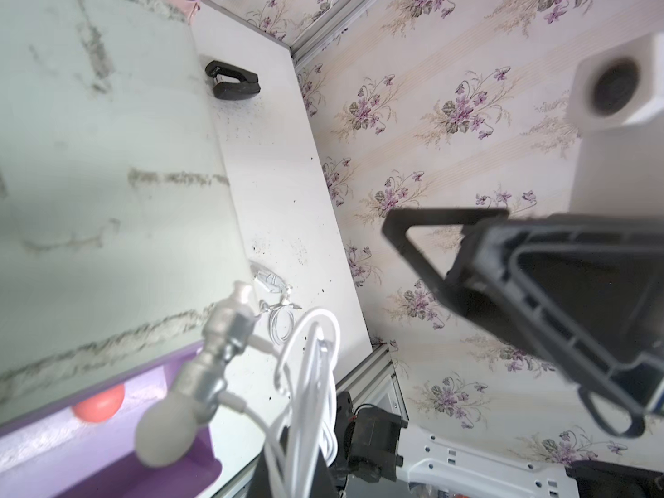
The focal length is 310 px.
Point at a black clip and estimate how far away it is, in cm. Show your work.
Location: (244, 89)
Opposite edges: (225, 99), (237, 67)
Apparent size = √((237 - 225)² + (99 - 67)²) = 34 px
Actual size ≈ 5.9 cm
Depth = focal length × actual size / apparent size = 310 × 5.9 / 34 = 53.8 cm
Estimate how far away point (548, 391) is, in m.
0.594
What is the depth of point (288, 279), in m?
0.559
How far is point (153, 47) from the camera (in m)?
0.171
